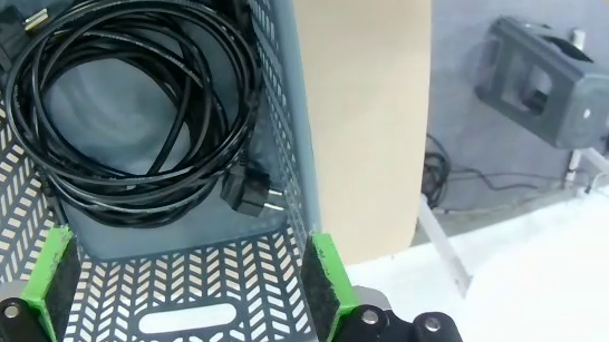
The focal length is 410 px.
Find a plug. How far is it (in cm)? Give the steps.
Position in the image: (245, 191)
Edges: (246, 214), (261, 172)
Apparent size = √((261 - 246)² + (214 - 172)²) = 45 px
Real size ≈ 3.6 cm
Distance = focal length × real size / apparent size = 410 × 3.6 / 45 = 32.8 cm
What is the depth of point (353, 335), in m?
0.09
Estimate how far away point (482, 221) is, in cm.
162.6
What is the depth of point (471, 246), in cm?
156.1
